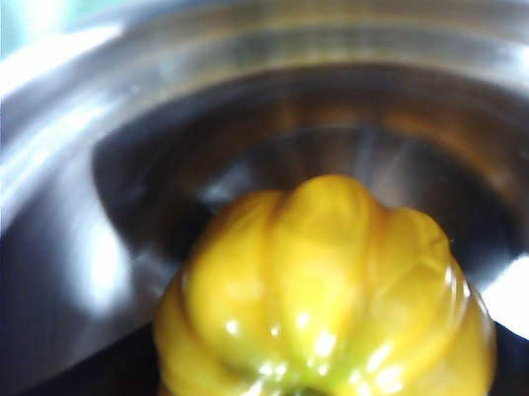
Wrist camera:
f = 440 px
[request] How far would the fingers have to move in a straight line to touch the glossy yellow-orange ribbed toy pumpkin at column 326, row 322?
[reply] 1.9 in
